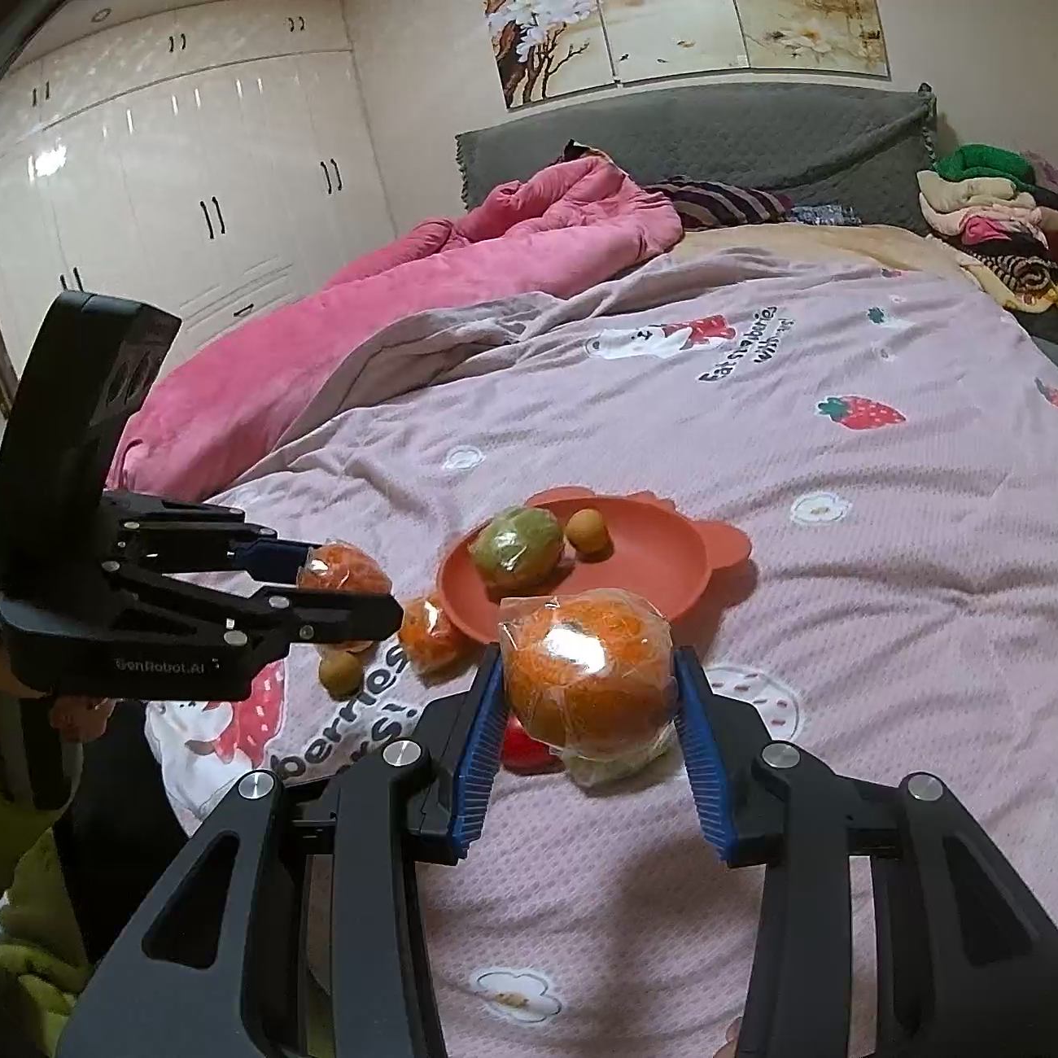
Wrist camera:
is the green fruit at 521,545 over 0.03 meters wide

Yes

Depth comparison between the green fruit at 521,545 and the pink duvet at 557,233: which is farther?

The pink duvet

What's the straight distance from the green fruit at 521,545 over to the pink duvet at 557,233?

0.765 meters

